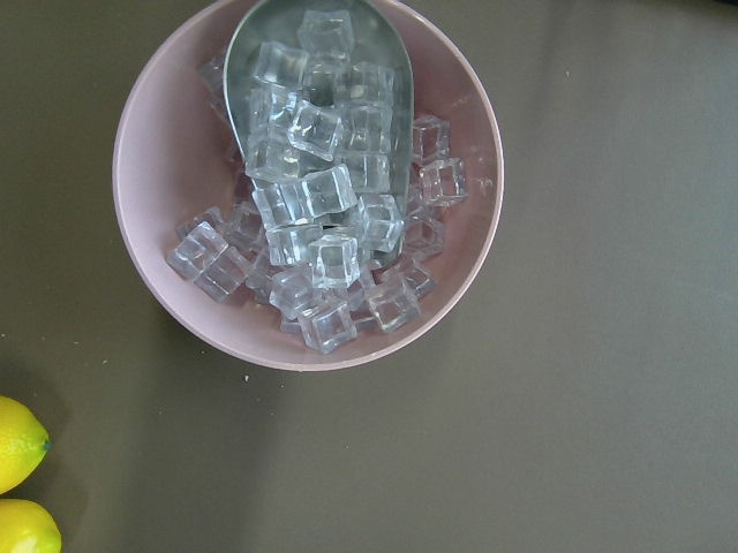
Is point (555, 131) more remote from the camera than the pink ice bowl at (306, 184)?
Yes.

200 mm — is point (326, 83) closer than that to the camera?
No.

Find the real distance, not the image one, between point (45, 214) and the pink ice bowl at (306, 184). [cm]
21.3

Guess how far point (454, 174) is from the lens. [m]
0.313

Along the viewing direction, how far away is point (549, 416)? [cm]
36.9

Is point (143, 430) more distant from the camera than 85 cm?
No.

